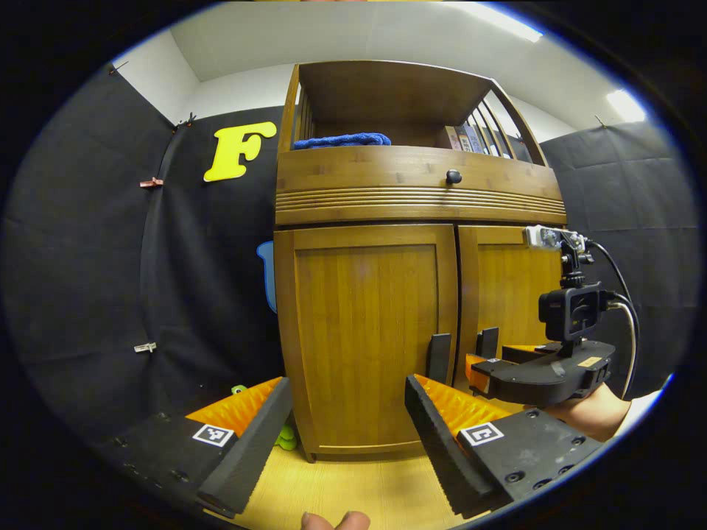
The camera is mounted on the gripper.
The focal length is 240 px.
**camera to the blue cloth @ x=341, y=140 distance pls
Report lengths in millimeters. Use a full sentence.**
From the viewpoint of this photo, the blue cloth @ x=341, y=140 is 393 mm away.

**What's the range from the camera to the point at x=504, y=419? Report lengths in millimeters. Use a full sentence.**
The distance from the camera to the point at x=504, y=419 is 64 mm.

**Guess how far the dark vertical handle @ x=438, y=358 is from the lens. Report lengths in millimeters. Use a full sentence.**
The dark vertical handle @ x=438, y=358 is at a depth of 313 mm.

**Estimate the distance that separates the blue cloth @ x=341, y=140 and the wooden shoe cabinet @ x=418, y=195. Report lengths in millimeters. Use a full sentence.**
Measured in 3D, the distance from the blue cloth @ x=341, y=140 to the wooden shoe cabinet @ x=418, y=195 is 200 mm.

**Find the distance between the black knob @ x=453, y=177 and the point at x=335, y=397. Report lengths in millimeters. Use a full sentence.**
The actual distance between the black knob @ x=453, y=177 and the point at x=335, y=397 is close to 452 mm.

